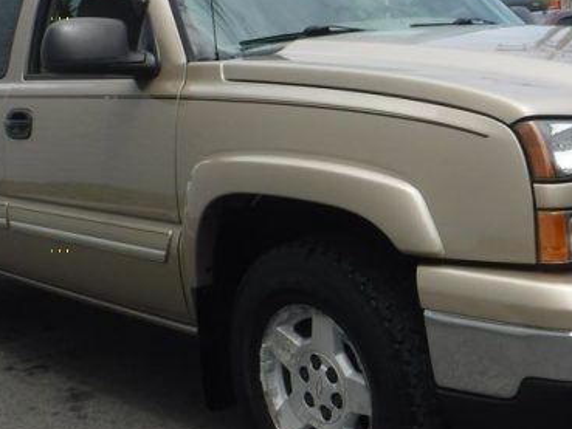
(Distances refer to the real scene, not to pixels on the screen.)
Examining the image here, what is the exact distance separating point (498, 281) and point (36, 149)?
239 centimetres

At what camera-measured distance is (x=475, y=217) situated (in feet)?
8.92

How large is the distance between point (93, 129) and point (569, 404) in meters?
2.17

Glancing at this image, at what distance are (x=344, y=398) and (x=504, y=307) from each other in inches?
27.5

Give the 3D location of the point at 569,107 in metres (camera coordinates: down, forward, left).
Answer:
(-0.27, 2.69, -0.71)

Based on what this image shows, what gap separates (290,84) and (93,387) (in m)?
2.21

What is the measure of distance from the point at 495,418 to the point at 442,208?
21.6 inches

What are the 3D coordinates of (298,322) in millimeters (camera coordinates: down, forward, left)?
(330, 3341, -39)

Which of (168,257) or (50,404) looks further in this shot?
(50,404)

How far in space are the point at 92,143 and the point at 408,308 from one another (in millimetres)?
1626

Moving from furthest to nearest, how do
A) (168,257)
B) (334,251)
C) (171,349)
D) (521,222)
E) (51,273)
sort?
1. (171,349)
2. (51,273)
3. (168,257)
4. (334,251)
5. (521,222)

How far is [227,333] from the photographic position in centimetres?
374

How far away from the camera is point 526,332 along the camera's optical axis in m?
2.61

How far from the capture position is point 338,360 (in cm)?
316

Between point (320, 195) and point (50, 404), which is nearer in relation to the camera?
point (320, 195)

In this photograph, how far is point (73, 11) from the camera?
4585 mm

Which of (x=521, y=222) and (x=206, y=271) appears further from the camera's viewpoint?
(x=206, y=271)

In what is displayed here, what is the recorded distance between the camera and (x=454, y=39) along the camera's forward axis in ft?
11.6

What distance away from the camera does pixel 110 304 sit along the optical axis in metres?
4.24

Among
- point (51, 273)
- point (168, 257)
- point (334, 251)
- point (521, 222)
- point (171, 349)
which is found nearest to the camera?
point (521, 222)

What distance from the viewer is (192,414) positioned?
4474 millimetres

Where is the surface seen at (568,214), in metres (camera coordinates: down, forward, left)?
(0.00, 2.61, -0.69)

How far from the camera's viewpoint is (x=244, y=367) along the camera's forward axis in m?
3.49
